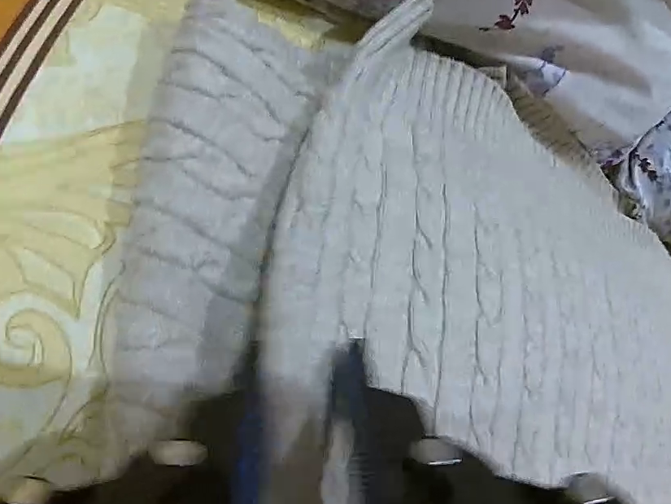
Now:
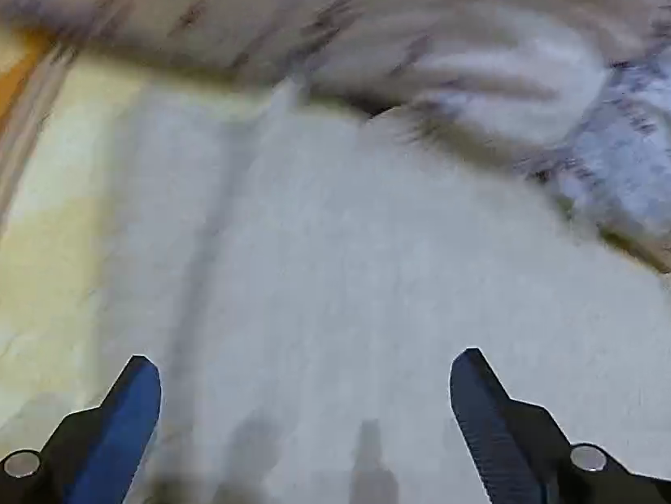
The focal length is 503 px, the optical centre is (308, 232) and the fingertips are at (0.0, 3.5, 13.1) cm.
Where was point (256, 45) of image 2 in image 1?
out of view
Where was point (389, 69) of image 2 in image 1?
[487, 22]
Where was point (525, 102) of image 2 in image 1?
[618, 87]
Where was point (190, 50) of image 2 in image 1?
out of view
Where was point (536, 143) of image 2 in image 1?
[619, 133]
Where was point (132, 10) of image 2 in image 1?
out of view
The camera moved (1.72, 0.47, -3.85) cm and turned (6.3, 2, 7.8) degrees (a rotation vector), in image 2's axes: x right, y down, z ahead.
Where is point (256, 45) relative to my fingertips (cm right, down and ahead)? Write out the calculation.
In image 1: out of view, so can't triangulate
Estimated depth ≈ 22.4 cm
Right of the camera ≈ -2.4 cm
Down from the camera ≈ -8.8 cm
From the fingertips = (right, down, depth) - fingertips = (-2.4, -8.8, 22.4) - (0.0, 3.5, 13.1) = (-2.4, -12.3, 9.3) cm
Between the fingers? no
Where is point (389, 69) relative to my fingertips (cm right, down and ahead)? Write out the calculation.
In image 1: (487, 22)
Lens distortion: too large to triangulate
Estimated depth ≈ 25.0 cm
Right of the camera ≈ 4.2 cm
Down from the camera ≈ -8.5 cm
From the fingertips = (right, down, depth) - fingertips = (4.2, -8.5, 25.0) - (0.0, 3.5, 13.1) = (4.2, -12.0, 11.9) cm
Between the fingers? no
